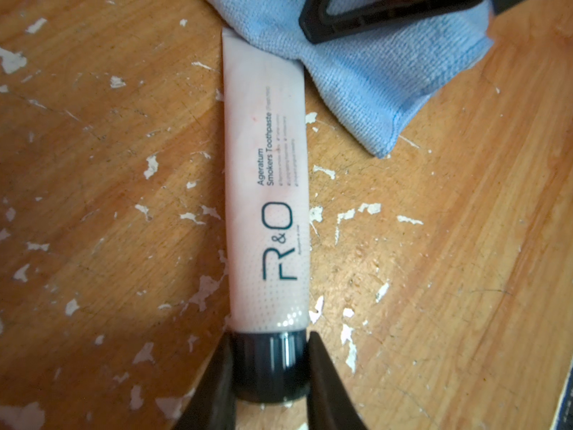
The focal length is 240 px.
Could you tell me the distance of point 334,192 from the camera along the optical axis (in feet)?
0.465

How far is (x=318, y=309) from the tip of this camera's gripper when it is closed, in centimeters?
3.9

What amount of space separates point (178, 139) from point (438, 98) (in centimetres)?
18.4

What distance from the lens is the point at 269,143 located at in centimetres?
11.0

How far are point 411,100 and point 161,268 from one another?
157 millimetres

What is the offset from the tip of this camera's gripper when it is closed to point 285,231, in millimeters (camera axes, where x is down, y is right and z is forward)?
(-42, 7, 2)

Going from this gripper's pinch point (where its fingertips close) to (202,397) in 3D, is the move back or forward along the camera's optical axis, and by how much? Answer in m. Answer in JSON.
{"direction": "back", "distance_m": 0.033}

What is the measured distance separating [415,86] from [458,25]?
0.088 feet

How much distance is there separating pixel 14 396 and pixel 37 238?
0.179 feet

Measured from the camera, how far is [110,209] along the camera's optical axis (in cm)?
10.2

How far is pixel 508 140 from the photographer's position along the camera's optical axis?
20.2cm

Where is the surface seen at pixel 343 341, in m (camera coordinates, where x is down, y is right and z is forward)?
(0.061, 0.029, 0.128)

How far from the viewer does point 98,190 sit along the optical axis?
10.1cm

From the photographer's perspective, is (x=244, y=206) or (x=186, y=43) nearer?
(x=244, y=206)

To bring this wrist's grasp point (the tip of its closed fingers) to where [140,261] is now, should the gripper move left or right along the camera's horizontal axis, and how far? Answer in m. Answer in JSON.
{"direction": "left", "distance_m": 0.057}

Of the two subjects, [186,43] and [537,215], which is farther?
[537,215]

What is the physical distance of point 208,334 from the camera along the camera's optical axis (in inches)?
4.22

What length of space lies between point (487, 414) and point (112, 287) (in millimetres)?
212

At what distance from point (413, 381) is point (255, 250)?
11.6 cm

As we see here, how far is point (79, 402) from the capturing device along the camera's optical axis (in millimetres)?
88

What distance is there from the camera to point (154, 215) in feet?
0.352

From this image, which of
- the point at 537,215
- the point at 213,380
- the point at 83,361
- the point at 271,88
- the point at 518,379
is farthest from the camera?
the point at 537,215

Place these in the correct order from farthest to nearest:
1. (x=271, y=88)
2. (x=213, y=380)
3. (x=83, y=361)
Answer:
(x=271, y=88)
(x=83, y=361)
(x=213, y=380)

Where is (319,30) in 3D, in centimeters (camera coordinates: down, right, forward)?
(-9.3, 1.7, 12.9)

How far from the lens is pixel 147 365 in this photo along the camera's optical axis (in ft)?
0.320

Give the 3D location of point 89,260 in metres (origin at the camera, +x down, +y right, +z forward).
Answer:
(0.018, -0.084, 0.096)
